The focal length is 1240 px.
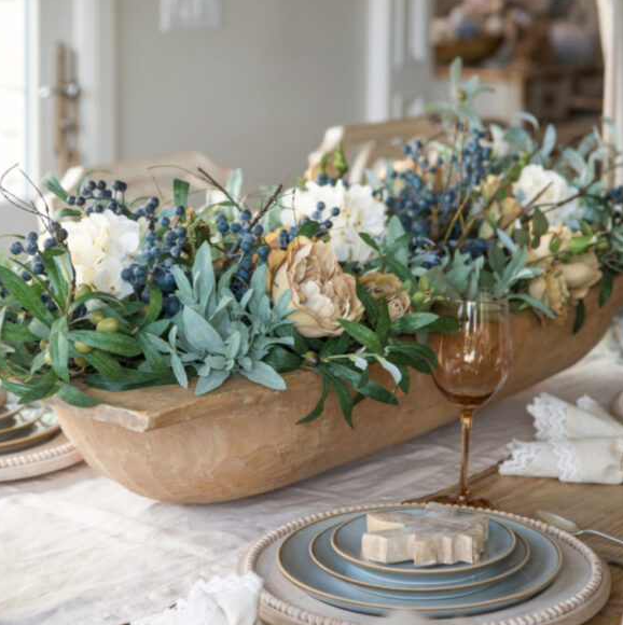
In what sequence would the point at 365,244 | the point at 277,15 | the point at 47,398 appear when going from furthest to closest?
the point at 277,15 > the point at 365,244 > the point at 47,398

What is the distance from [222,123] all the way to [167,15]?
0.36m

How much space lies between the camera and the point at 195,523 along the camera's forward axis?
1.15 m

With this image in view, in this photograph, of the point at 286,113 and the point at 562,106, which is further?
the point at 562,106

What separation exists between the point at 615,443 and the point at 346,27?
8.92ft

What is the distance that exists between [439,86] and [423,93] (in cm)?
9

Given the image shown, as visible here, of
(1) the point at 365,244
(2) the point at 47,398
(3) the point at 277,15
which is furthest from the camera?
(3) the point at 277,15

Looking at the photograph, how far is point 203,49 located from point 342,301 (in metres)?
2.34

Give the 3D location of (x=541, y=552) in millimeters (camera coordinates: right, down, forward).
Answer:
(187, 195, 998)

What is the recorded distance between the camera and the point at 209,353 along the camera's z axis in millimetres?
1071

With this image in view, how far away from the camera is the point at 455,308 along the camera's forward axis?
3.79ft

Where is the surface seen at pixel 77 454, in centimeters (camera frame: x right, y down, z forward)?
(-24, 15, 129)

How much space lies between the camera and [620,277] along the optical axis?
1.57m

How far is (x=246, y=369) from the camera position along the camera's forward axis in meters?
1.07

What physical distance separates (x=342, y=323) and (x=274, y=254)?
88mm

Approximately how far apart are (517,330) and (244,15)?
2.26 meters

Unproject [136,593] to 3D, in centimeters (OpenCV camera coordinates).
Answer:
(-14, 23, 100)

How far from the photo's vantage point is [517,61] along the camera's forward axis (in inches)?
246

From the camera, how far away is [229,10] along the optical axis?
3.39 metres

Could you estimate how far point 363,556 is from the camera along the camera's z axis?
0.96 m

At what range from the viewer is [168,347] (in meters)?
1.05

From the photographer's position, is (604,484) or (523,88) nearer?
(604,484)
